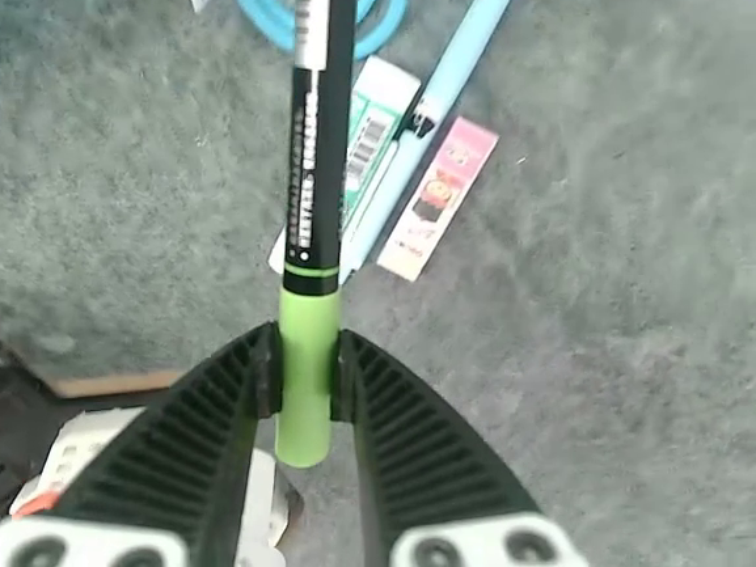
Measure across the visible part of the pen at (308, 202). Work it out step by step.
Actual size: about 1.1 cm
Endpoints: (287, 201), (341, 204)
Apparent size = sqrt((341 - 287)^2 + (204 - 201)^2) = 54 px
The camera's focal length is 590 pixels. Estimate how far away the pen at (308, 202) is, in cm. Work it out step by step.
Depth = focal length * actual size / apparent size = 590 * 1.1 / 54 = 12.0 cm
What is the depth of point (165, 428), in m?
0.097
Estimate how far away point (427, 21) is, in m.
0.202
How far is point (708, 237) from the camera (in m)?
0.229
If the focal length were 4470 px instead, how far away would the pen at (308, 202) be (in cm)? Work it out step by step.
Depth = focal length * actual size / apparent size = 4470 * 1.1 / 54 = 91.1 cm
